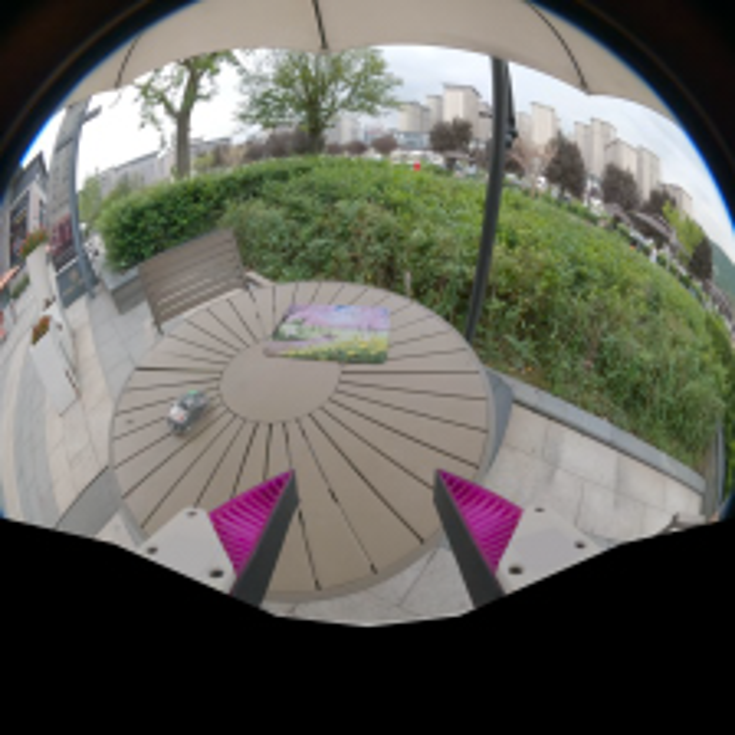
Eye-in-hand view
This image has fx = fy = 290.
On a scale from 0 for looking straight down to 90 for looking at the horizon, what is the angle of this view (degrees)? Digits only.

47

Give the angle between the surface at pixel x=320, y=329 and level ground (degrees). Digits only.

1

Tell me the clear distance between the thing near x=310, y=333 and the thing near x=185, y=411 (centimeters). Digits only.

17.0

